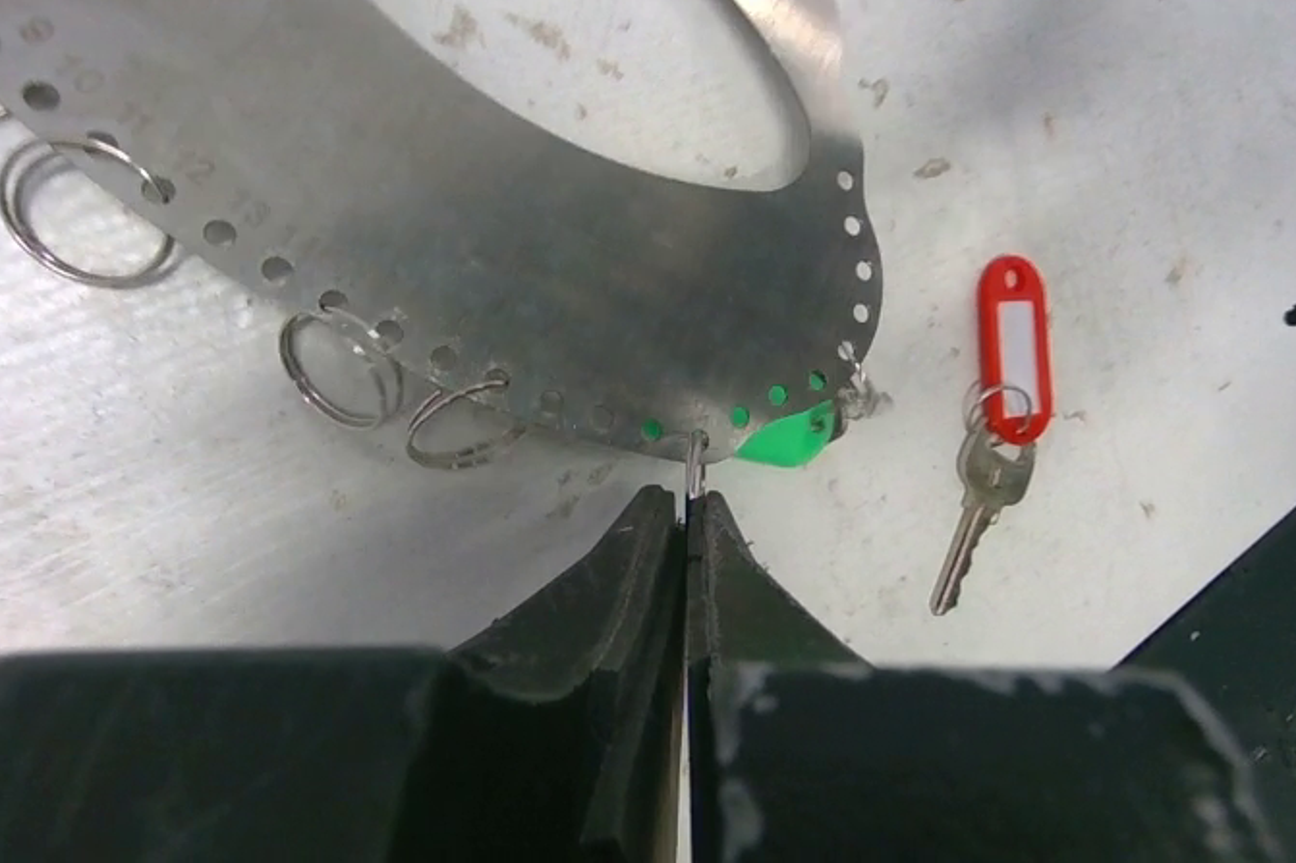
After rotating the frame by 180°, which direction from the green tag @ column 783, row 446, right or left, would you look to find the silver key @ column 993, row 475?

left

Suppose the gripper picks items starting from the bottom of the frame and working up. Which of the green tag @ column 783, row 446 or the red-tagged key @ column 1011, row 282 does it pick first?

the green tag

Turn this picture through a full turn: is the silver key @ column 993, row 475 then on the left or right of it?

right

